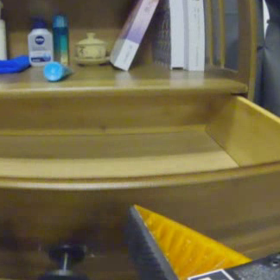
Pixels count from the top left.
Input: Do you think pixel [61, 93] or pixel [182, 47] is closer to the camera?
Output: pixel [61, 93]
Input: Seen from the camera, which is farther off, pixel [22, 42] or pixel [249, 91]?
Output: pixel [22, 42]
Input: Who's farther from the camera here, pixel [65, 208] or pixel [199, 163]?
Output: pixel [199, 163]
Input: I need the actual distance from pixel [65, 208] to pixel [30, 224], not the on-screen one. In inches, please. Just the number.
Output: 1.1
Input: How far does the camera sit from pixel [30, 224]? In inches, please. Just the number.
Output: 6.4
